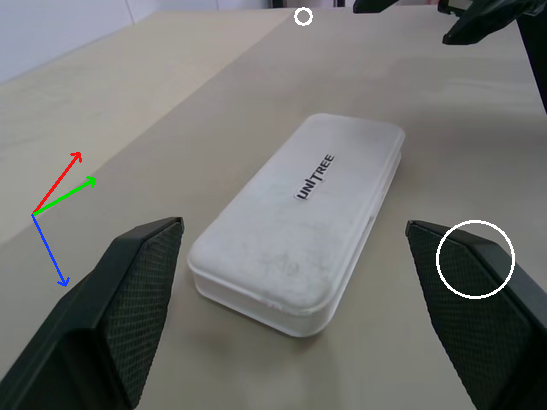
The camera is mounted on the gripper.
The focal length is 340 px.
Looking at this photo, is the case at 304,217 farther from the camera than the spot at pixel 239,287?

Yes.

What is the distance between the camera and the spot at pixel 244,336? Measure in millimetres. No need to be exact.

171 millimetres.

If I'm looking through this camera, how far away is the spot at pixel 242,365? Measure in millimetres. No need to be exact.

158 millimetres.

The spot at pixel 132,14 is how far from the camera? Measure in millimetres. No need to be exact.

749 millimetres.

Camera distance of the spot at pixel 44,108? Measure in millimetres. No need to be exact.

443 millimetres.

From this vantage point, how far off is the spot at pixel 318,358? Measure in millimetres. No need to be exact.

159 millimetres.

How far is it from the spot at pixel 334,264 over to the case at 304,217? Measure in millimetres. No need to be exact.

39 millimetres.

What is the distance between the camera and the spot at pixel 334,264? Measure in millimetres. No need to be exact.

174 millimetres.

